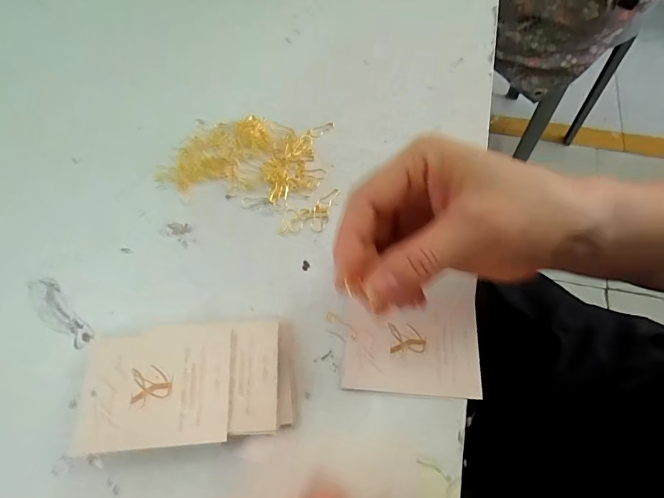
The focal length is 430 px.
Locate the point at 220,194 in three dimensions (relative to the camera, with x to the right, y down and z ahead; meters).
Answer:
(-0.081, -0.040, 0.314)

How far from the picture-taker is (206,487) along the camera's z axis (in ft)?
0.737

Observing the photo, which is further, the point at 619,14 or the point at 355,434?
the point at 619,14

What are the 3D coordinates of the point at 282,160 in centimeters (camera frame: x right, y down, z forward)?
(-3.8, -6.7, 32.6)

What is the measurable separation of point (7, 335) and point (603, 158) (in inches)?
54.45

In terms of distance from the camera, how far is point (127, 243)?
29.9 centimetres

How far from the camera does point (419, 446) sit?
9.14 inches

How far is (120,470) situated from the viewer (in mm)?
231

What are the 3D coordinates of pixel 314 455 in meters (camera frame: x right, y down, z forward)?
(-0.010, 0.111, 0.231)

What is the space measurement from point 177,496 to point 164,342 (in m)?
0.080

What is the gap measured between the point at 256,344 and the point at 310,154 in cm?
15.6

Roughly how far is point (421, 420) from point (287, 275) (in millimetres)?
120

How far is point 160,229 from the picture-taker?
30.3cm

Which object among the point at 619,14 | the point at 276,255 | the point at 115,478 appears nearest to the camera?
the point at 115,478

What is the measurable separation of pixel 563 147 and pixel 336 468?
1.250m

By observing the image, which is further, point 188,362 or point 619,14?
point 619,14

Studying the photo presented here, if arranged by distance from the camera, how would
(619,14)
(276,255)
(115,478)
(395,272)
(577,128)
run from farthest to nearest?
1. (577,128)
2. (619,14)
3. (276,255)
4. (115,478)
5. (395,272)

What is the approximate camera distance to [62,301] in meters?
0.279

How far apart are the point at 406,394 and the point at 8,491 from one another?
22.1 cm

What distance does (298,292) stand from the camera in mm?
278

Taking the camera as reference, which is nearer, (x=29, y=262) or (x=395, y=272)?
(x=395, y=272)

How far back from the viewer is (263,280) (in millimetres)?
283

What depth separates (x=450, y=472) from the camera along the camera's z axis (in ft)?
0.740
